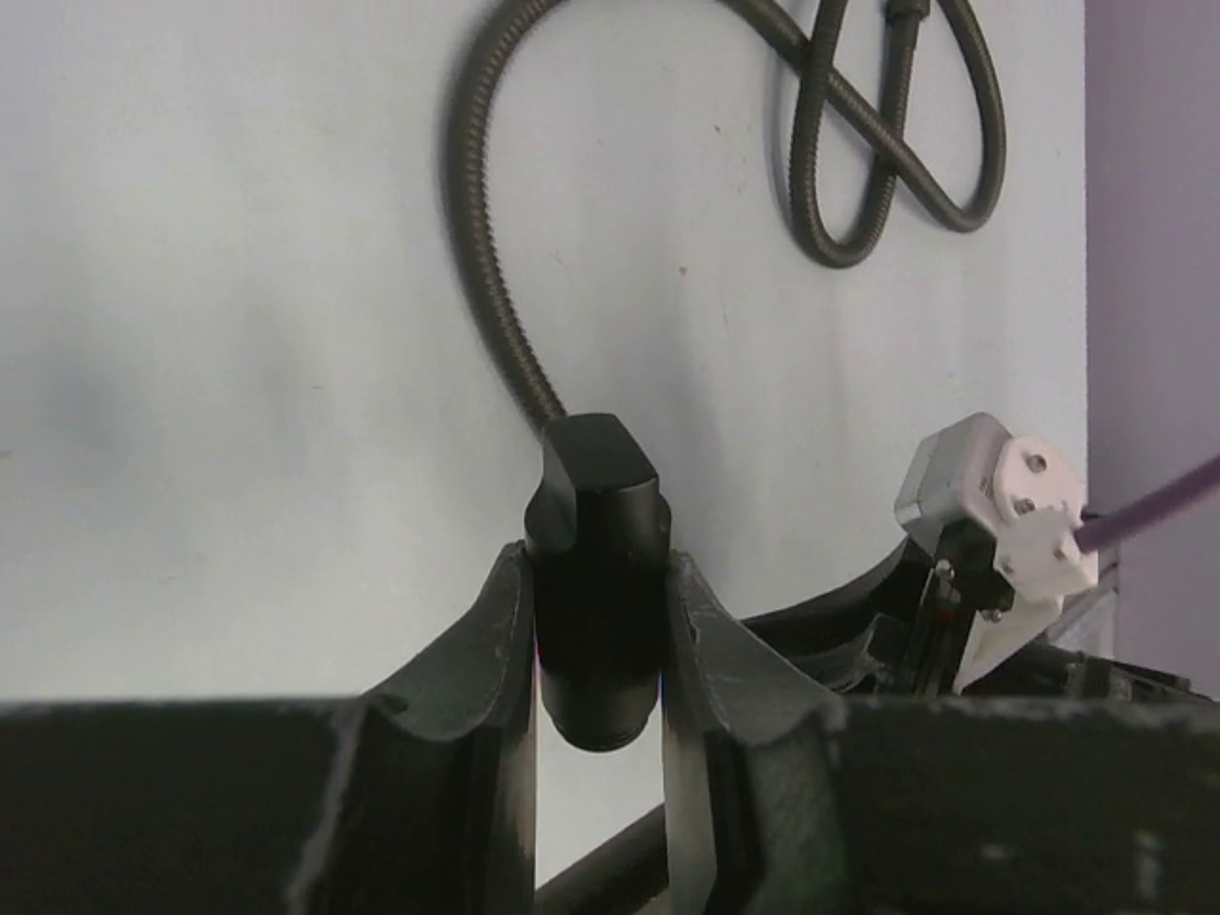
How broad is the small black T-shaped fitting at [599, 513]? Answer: Maybe 22 mm.
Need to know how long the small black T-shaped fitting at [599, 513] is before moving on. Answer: My estimate is 60 mm.
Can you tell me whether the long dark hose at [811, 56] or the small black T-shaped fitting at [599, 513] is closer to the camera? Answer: The small black T-shaped fitting is closer.
